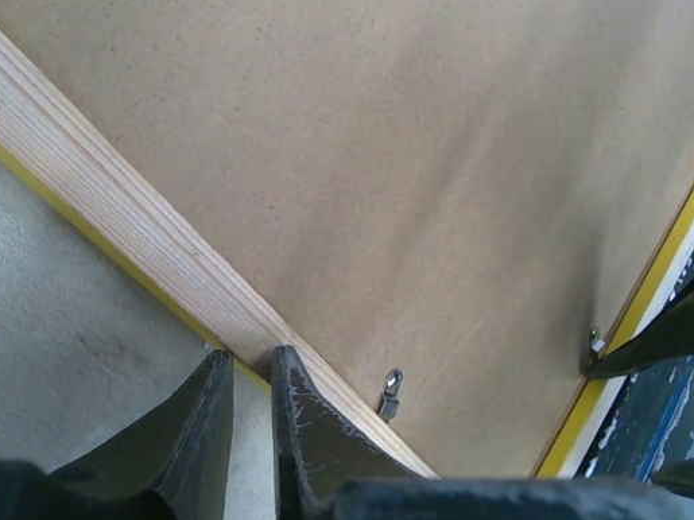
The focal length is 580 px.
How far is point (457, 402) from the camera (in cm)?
22.4
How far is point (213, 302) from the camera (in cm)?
14.7
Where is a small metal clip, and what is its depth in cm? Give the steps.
Location: (387, 404)
Edges: (384, 421), (397, 370)
Size in the image = √((397 - 384)² + (421 - 370)²) = 53 px
Real size ≈ 1.8 cm
Depth = focal length · real size / size in the image = 580 · 1.8 / 53 = 19.7 cm
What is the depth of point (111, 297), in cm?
14.2
